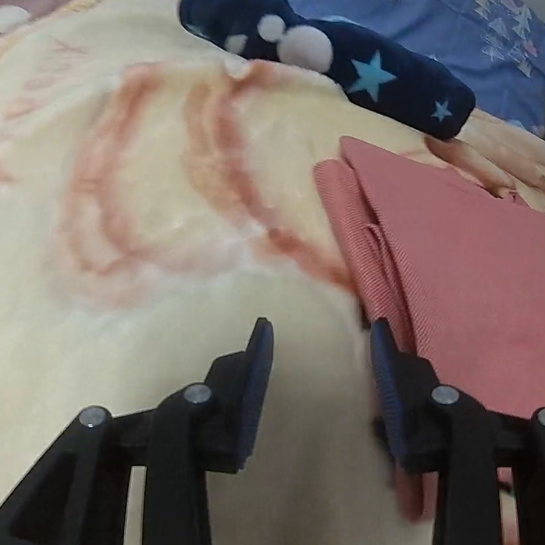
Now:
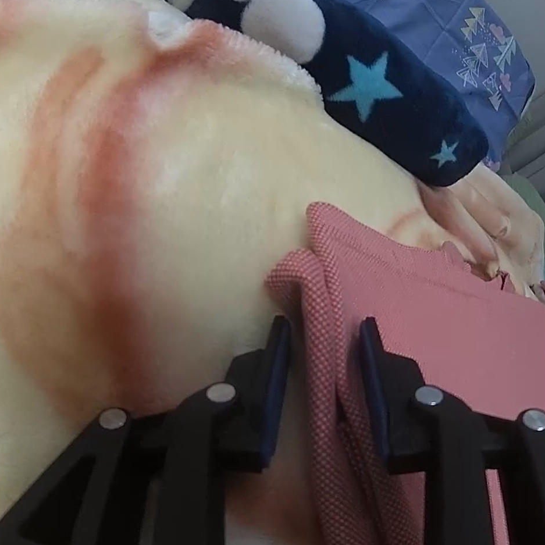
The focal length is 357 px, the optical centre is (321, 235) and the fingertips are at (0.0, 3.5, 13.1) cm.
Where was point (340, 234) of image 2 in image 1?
[363, 151]
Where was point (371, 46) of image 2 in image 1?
[366, 49]
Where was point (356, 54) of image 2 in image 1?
[357, 57]
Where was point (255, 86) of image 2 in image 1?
[294, 91]
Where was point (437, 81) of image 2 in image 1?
[421, 60]
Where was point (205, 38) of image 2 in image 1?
[258, 70]
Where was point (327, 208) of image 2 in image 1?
[352, 139]
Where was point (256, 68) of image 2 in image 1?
[293, 81]
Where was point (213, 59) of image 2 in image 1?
[266, 81]
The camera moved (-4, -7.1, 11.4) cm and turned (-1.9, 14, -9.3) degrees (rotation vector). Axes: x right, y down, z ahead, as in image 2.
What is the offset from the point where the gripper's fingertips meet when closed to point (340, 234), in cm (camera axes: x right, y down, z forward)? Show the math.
Match in image 1: (363, 151)
Lens distortion: small
Without the rotation = (363, 151) rotated by (1.9, -14, 9.3) degrees = (290, 140)
Parallax in y = 140 - 234 = -94 px
Pixels from centre = 140 - 235 = -95 px
Depth = (focal length × move down - pixels from centre × move ahead) / parallax = (357 × (-7.1) - (-95) × 11.4) / (-94) = (-2534.7 - (-1083)) / (-94) = -1451.7 / (-94) = 15.4 cm
Right of the camera = (x - centre x) × depth / focal length = (340 - 321) × 15.4 / 357 = 0.8 cm
Down from the camera = (y - centre y) × depth / focal length = (234 - 235) × 15.4 / 357 = 0.0 cm
Offset = (right, down, depth) - fingertips = (0.8, 0.0, 15.4) - (0.0, 3.5, 13.1) = (0.8, -3.5, 2.3) cm
Between the fingers? no
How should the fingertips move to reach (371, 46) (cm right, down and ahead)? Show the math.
Match in image 1: (366, 49)
Lens distortion: too large to triangulate
Estimated depth ≈ 24.1 cm
Right of the camera ≈ 3.8 cm
Down from the camera ≈ -14.3 cm
Offset = (right, down, depth) - fingertips = (3.8, -14.3, 24.1) - (0.0, 3.5, 13.1) = (3.8, -17.8, 11.0) cm
Between the fingers? no
